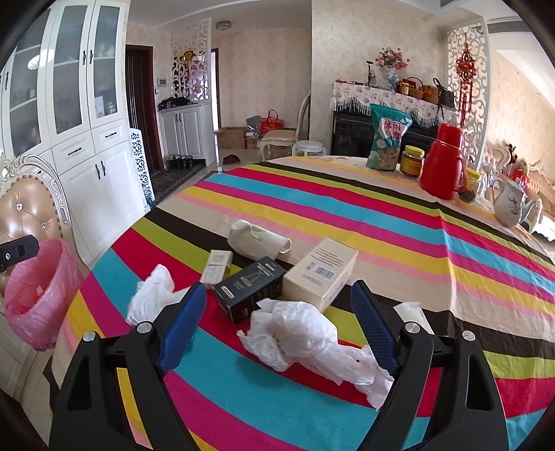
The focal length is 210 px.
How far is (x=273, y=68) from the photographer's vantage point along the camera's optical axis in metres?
3.07

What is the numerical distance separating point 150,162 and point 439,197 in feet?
11.73

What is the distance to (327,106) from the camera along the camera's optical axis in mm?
2231

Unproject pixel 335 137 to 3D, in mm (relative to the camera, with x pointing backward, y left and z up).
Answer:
(-2141, -614, 1005)

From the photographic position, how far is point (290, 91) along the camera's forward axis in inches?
129.49

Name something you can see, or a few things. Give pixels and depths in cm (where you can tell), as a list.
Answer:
- red thermos (443, 162): 48.6 cm
- black box (248, 288): 23.1 cm
- jar (411, 161): 61.6 cm
- crumpled white plastic bag (298, 333): 16.9 cm
- padded chair (27, 211)
- white roll (258, 239): 30.6 cm

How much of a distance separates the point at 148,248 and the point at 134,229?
95 millimetres

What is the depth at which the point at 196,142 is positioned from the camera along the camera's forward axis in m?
2.82

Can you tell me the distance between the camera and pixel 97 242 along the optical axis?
125.9 centimetres

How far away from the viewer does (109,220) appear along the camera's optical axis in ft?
4.53

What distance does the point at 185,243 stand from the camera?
13.92 inches

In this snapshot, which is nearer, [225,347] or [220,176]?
[225,347]

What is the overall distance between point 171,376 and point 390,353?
21.9 cm

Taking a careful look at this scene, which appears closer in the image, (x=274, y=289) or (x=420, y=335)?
(x=420, y=335)

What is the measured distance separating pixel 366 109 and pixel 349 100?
0.682ft

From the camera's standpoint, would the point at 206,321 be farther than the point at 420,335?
Yes

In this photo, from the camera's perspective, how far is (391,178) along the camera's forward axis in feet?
2.05

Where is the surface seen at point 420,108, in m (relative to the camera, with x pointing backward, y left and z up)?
(-1.692, -1.552, 1.334)
